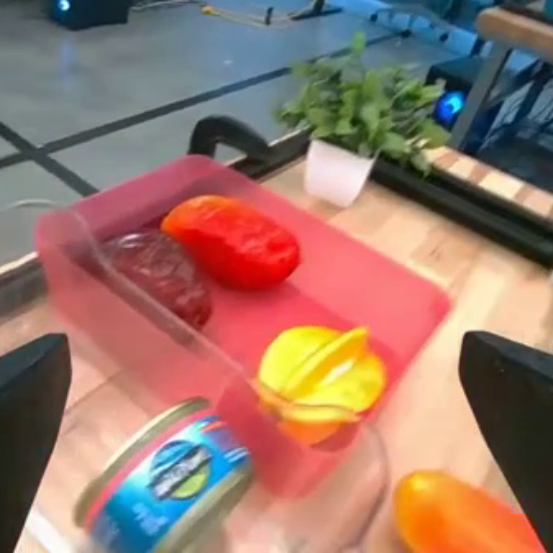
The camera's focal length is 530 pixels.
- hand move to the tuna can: left: 40 millimeters / down: 116 millimeters / forward: 77 millimeters
